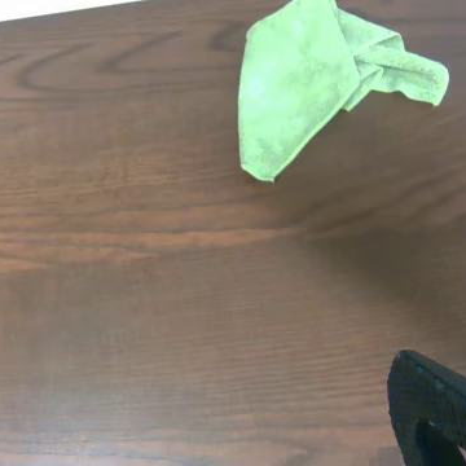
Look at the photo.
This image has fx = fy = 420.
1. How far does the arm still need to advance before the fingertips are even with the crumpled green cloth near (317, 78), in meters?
0.386 meters
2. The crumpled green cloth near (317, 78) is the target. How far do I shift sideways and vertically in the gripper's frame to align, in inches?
5.5 inches to the right; 1.4 inches up
